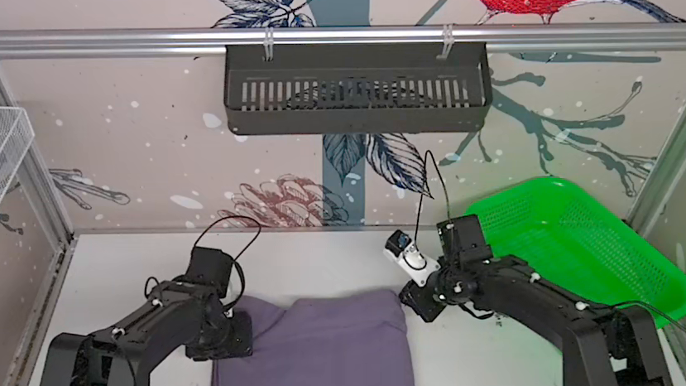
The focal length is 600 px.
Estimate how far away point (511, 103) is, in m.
1.086
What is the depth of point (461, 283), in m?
0.835
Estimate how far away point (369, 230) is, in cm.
129.3
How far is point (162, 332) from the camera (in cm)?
65.9
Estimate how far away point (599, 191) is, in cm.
121.2
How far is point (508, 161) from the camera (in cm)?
118.4
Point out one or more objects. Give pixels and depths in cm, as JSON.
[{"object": "black hanging wire basket", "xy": [270, 89], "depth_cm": 97.4}]
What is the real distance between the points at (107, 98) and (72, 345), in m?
0.660
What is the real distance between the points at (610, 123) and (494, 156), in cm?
21.0
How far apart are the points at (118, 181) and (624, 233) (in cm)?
98.3
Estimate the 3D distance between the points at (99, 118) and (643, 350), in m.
0.961
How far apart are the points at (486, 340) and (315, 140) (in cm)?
48.6
